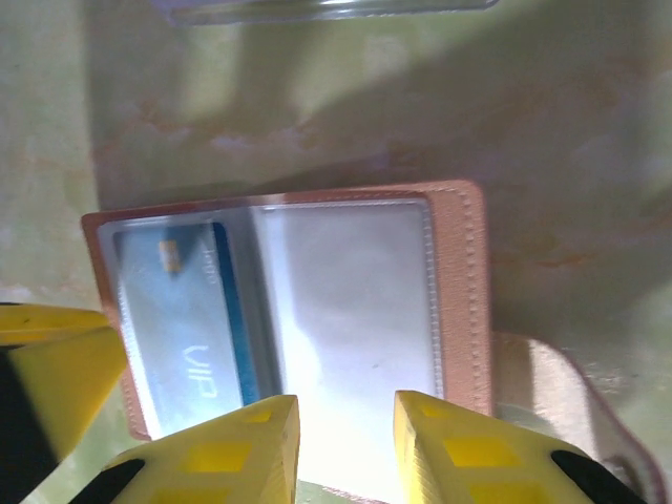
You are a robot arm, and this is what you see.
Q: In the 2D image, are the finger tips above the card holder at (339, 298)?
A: No.
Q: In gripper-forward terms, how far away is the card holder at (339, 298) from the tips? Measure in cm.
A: That'd be 3.5cm.
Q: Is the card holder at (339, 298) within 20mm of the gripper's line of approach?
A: Yes
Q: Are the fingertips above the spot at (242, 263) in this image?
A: No.
